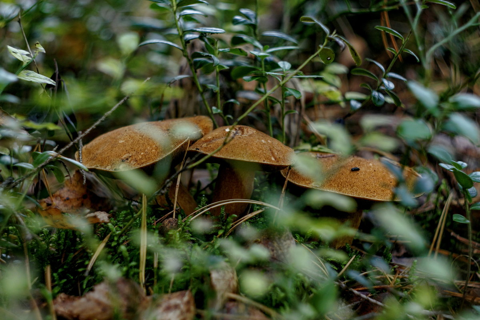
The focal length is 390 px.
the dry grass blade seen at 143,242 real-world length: 45 mm
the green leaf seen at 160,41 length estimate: 25 mm
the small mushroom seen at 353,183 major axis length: 73 mm
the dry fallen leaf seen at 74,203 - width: 30 mm
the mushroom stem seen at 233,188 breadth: 22 mm
